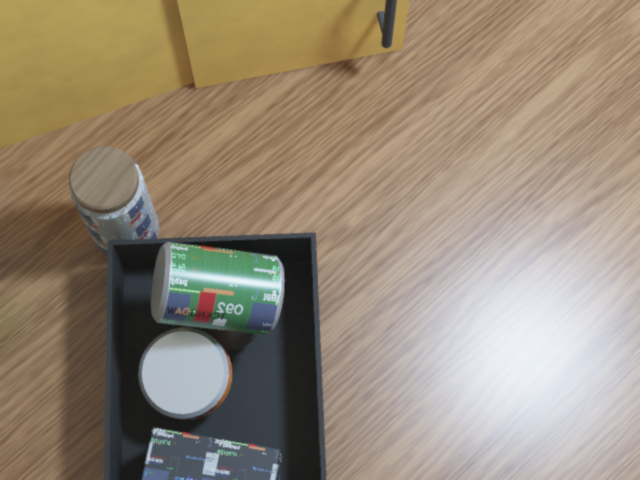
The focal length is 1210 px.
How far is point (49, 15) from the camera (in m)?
1.084
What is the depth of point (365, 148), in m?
1.276
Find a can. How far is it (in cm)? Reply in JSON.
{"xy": [217, 288], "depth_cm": 108.1}
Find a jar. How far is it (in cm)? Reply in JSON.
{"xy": [112, 197], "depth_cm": 110.1}
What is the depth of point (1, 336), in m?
1.208
